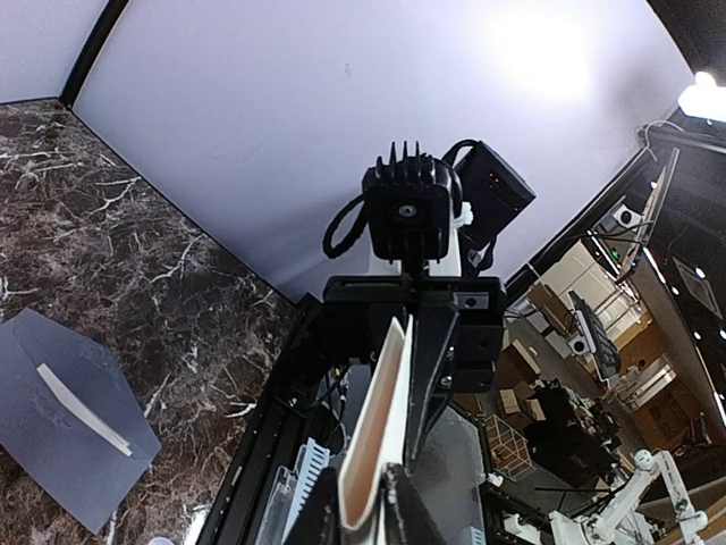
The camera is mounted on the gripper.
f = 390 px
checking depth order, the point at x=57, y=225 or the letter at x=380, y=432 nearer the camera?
The letter at x=380, y=432.

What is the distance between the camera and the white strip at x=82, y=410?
Around 31.1 centimetres.

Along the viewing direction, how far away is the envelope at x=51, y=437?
Around 26.7 centimetres.

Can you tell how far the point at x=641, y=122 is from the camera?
Around 57.3 centimetres.

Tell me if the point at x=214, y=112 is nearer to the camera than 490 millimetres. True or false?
False.

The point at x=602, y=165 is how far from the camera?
Around 62.1 centimetres.

